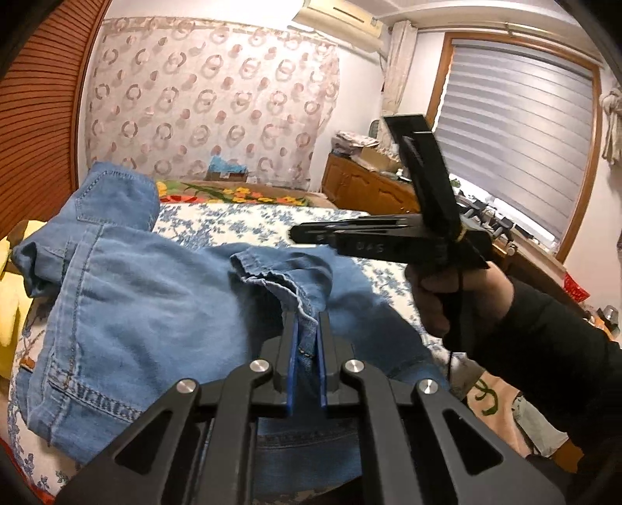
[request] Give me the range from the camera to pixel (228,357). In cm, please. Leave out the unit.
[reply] 15.5
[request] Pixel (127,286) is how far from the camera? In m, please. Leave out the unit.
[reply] 0.158
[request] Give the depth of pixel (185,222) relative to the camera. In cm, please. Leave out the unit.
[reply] 37.1
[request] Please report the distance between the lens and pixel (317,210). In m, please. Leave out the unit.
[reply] 0.563
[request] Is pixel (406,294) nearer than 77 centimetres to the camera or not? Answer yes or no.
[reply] yes
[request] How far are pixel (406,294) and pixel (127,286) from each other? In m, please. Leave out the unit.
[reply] 0.374
